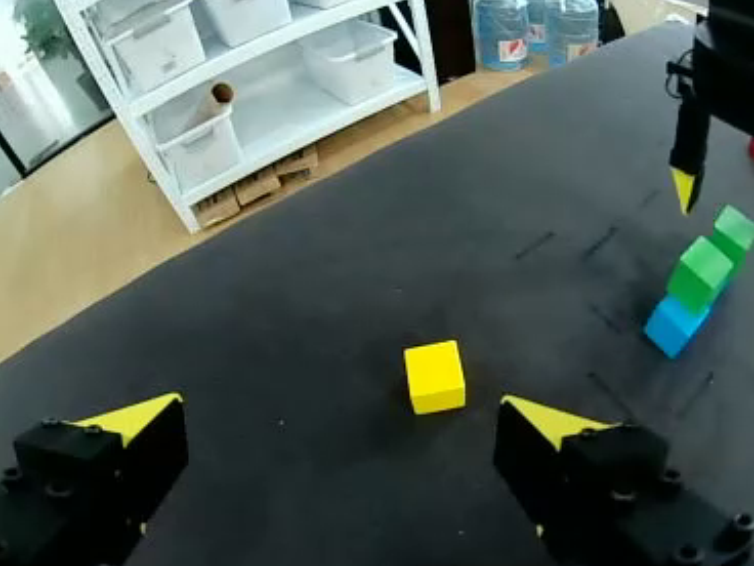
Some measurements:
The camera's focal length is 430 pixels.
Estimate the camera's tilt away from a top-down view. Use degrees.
38 deg

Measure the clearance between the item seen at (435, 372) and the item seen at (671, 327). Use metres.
0.123m

